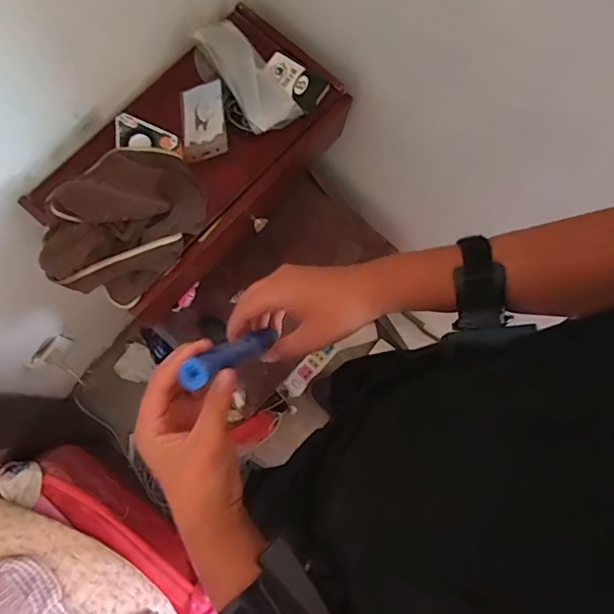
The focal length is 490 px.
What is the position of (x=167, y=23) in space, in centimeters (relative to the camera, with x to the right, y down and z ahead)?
(-23.0, -46.3, 78.9)

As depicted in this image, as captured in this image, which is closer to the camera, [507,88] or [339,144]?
[507,88]

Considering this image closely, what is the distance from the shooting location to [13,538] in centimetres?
73.8

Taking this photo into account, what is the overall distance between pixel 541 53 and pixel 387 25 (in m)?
0.198

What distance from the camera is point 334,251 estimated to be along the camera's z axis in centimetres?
96.7

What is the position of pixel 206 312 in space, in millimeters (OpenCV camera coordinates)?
(-185, 10, 880)

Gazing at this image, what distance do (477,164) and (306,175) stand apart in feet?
1.008

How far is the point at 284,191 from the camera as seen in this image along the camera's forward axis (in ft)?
3.015

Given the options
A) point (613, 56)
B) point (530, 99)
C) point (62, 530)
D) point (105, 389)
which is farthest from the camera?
point (105, 389)

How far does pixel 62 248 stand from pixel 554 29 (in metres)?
0.586

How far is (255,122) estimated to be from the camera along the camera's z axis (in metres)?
0.629

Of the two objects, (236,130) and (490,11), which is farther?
(236,130)

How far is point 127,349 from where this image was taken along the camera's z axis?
124.1cm

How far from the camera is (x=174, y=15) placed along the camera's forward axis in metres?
0.779

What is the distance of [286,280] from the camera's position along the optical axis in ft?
1.421

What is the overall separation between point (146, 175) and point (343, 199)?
0.447 m

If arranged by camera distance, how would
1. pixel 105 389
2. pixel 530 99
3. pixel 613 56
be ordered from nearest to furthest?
pixel 613 56 < pixel 530 99 < pixel 105 389

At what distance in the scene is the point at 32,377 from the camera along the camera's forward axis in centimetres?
96.2

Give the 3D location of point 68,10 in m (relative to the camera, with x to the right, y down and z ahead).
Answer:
(-0.381, -0.472, 0.756)

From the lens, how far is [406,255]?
41.4 cm

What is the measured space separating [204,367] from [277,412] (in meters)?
0.904

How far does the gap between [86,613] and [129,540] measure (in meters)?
0.117
